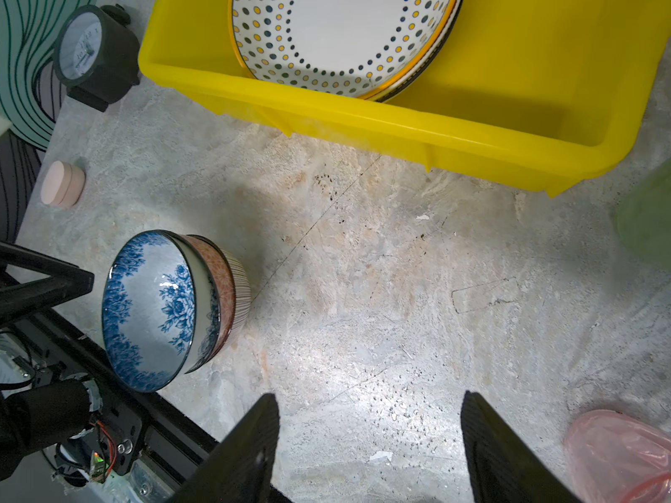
If the dotted plate near (350, 47) stays put, which way does the blue floral bowl near (157, 281) go to reach it, right or left?
right
The dotted plate near (350, 47) won't move. To reach it, does the blue floral bowl near (157, 281) go up or down in the image?
up
Picture the gripper moving 400 mm forward the way it points: would its fingertips end up past the dotted plate near (350, 47)? (yes/no)
yes
